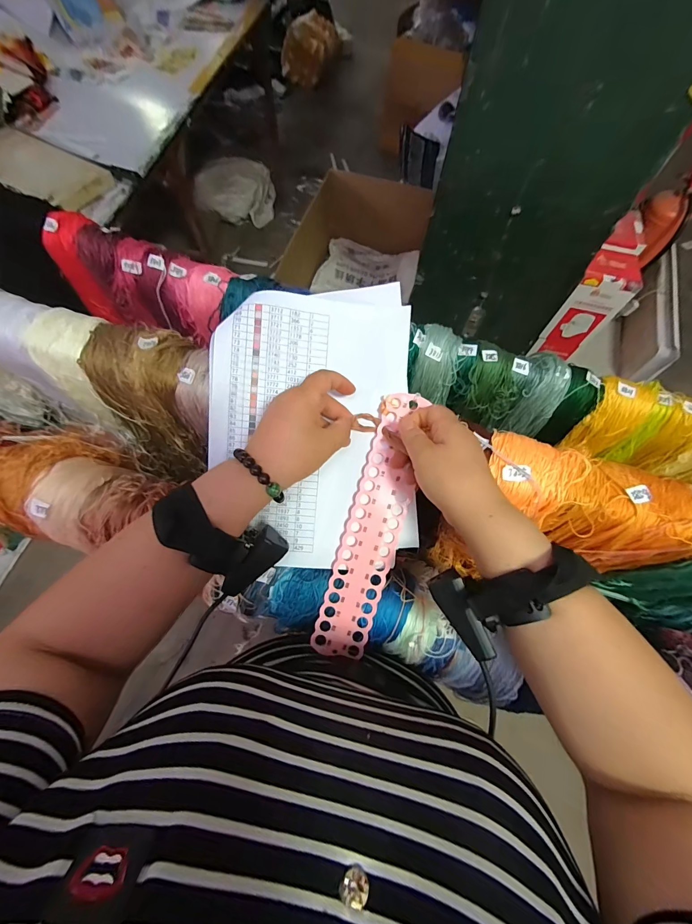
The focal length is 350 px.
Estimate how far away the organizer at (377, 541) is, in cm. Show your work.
Edges: (413, 394), (336, 655)
True span ≈ 29.7 cm
Apparent span = √((413 − 336)² + (655 − 394)²) = 272 px
Depth = focal length × true span ÷ apparent span = 350 × 29.7 ÷ 272 = 38.2 cm
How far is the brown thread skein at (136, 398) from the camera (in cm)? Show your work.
Edges: (90, 333), (205, 469)
True span ≈ 25.0 cm
Apparent span = √((205 − 90)² + (469 − 333)²) = 178 px
Depth = focal length × true span ÷ apparent span = 350 × 25.0 ÷ 178 = 49.2 cm
